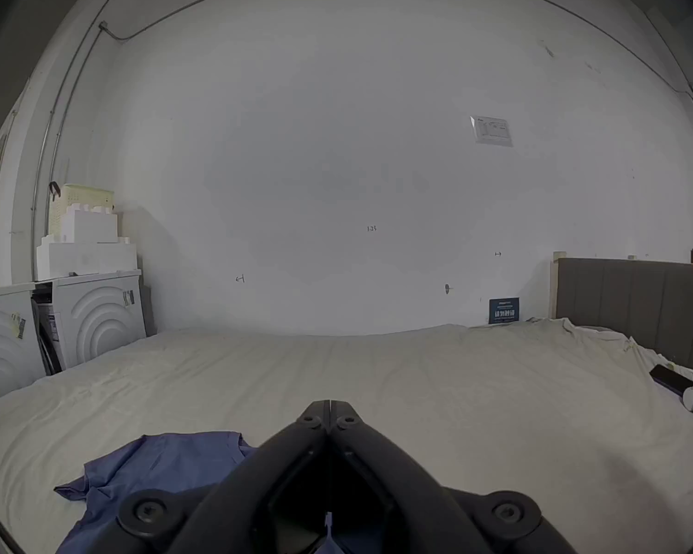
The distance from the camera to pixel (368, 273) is 117.2cm.
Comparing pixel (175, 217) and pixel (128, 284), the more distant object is pixel (175, 217).
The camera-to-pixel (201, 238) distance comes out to 121.2cm.
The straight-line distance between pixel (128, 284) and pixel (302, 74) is 143.7cm.
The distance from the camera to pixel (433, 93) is 109.5cm.
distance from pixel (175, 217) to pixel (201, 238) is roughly 23.3cm
